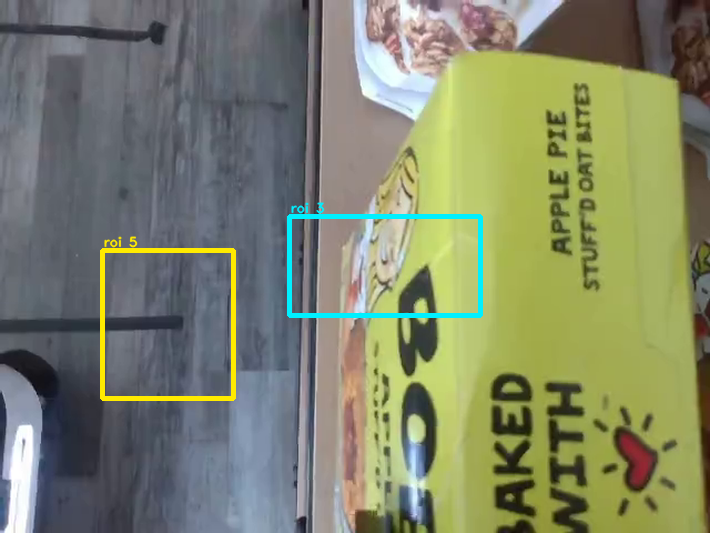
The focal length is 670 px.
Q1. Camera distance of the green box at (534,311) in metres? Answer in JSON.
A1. {"estimate_m": 0.119}

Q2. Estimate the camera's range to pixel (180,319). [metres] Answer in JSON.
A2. {"estimate_m": 0.975}

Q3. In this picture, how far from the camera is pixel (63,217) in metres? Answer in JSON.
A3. {"estimate_m": 0.992}

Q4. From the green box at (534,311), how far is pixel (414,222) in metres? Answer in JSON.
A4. {"estimate_m": 0.037}

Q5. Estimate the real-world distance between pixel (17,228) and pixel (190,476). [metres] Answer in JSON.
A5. {"estimate_m": 0.440}

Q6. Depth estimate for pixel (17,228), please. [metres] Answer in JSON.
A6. {"estimate_m": 0.982}

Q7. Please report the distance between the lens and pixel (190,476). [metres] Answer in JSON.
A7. {"estimate_m": 0.926}

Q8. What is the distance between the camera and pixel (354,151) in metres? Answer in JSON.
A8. {"estimate_m": 0.287}

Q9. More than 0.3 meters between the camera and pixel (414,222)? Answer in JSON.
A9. {"estimate": false}

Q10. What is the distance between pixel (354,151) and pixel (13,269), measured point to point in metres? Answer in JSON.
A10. {"estimate_m": 0.845}

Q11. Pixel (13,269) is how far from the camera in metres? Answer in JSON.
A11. {"estimate_m": 0.968}

